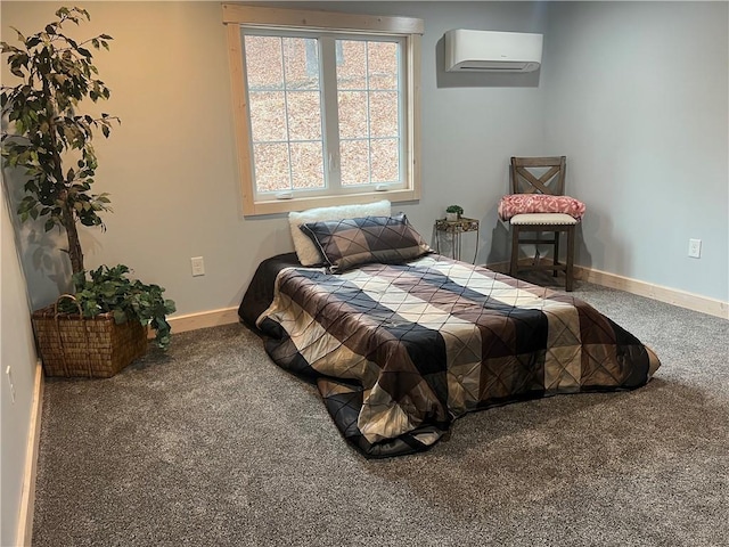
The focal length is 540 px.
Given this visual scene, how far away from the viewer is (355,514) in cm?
178

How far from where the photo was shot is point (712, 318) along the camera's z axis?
3.45m

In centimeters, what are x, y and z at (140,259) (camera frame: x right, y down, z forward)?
(-138, -9, 335)

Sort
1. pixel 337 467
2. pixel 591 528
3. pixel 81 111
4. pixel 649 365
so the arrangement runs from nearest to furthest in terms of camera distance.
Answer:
pixel 591 528, pixel 337 467, pixel 649 365, pixel 81 111

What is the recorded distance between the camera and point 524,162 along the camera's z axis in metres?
4.40

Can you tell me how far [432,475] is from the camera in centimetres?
196

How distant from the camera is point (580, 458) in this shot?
2037mm

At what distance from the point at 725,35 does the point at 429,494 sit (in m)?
3.21

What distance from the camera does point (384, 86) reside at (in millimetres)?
3941

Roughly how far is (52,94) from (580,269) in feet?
12.7

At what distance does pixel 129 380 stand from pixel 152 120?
1.52 meters

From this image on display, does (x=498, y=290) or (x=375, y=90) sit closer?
(x=498, y=290)

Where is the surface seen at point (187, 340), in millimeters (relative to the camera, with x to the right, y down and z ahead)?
(-1109, 417, 3389)

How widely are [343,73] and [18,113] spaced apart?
2.01 metres

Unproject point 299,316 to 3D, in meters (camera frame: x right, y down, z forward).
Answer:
(-0.37, 0.24, 3.05)

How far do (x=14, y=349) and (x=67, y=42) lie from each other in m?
1.72

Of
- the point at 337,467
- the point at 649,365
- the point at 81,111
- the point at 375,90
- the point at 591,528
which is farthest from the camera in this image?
the point at 375,90

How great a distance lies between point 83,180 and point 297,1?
5.69 feet

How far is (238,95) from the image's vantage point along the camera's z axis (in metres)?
3.41

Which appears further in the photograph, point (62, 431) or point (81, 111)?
point (81, 111)

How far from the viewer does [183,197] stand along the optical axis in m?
3.39

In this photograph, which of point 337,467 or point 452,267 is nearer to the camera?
point 337,467

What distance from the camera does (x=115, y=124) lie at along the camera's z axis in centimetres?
315
